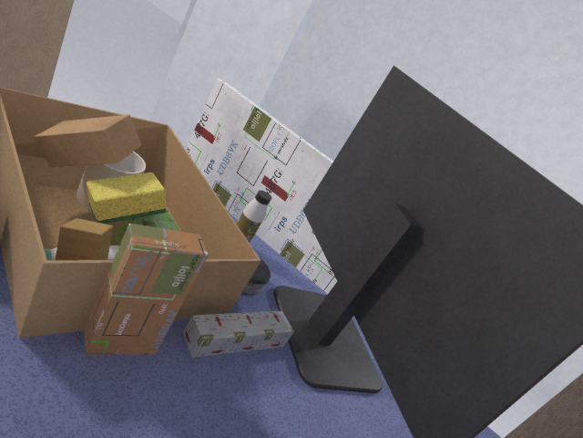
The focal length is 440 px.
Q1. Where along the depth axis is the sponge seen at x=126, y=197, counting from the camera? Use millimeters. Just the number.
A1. 642

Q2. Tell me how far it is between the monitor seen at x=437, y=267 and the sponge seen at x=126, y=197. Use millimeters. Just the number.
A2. 454

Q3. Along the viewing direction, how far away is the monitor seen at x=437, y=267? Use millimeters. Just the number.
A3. 619

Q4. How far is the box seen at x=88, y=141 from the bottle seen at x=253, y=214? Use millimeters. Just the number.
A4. 318

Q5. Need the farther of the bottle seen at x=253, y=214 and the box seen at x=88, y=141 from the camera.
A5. bottle

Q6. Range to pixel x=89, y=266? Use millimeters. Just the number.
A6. 503

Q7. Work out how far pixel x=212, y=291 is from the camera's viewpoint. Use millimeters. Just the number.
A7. 661

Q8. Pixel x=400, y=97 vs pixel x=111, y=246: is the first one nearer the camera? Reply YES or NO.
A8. NO.

